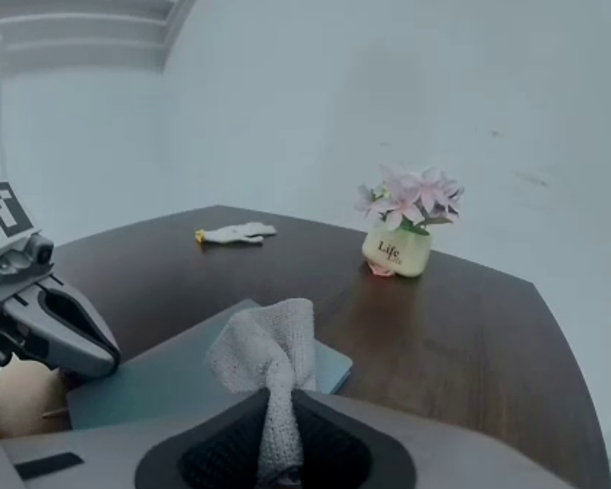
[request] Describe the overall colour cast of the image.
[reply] cool, bluish
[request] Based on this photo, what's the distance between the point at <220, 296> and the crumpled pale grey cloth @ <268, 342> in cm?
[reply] 20.1
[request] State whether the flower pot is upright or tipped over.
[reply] upright
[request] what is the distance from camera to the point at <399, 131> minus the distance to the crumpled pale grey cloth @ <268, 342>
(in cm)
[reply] 45.6
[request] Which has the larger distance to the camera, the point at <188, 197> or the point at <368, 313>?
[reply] point at <188, 197>
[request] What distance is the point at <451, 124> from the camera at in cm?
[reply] 49.9
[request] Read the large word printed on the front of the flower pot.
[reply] Life
